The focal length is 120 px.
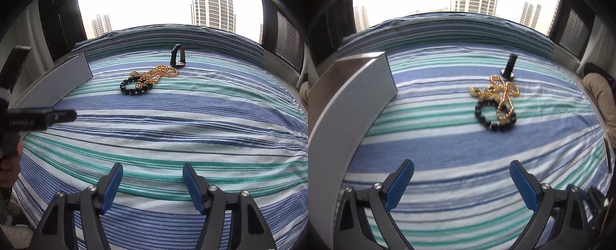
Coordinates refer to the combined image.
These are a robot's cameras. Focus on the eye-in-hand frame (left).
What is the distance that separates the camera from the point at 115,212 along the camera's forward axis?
0.333 feet

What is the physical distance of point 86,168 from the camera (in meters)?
0.14

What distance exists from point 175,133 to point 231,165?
0.09 m

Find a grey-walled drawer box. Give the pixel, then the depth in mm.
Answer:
[57,84], 252 mm

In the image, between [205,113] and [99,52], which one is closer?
[205,113]

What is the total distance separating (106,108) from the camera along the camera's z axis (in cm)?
21.2

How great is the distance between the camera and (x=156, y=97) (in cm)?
21.4

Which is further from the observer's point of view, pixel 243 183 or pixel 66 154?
pixel 66 154

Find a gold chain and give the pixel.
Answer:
(156,76)

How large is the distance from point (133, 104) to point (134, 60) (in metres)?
0.28

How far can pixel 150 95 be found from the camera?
0.727 ft

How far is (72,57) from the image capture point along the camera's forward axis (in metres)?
0.30

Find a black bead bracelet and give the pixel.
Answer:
(132, 86)

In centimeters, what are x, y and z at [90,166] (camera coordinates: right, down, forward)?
(-8.5, 4.7, 14.0)

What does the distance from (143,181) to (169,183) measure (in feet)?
0.09

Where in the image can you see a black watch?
(178, 57)

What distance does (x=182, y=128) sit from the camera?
16.3 cm

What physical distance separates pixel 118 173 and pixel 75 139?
4.98 inches

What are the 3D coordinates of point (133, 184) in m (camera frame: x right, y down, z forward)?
(-0.022, 0.059, 0.123)

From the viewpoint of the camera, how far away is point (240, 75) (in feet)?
0.86

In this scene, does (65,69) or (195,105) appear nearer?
(195,105)
